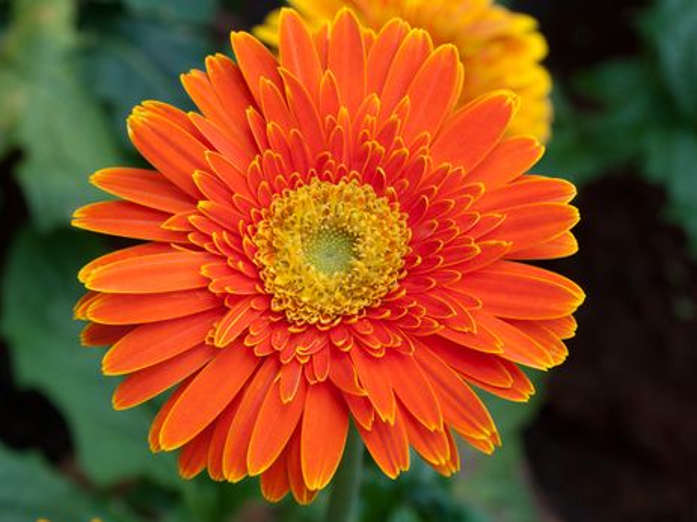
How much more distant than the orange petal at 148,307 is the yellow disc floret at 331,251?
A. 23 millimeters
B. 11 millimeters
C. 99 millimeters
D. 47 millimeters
D
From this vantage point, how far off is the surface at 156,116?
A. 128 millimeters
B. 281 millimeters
B
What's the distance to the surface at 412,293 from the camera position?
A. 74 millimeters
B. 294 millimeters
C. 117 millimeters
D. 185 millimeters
B
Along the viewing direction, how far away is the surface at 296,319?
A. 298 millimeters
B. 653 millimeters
A
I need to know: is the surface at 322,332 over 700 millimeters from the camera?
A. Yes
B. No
B
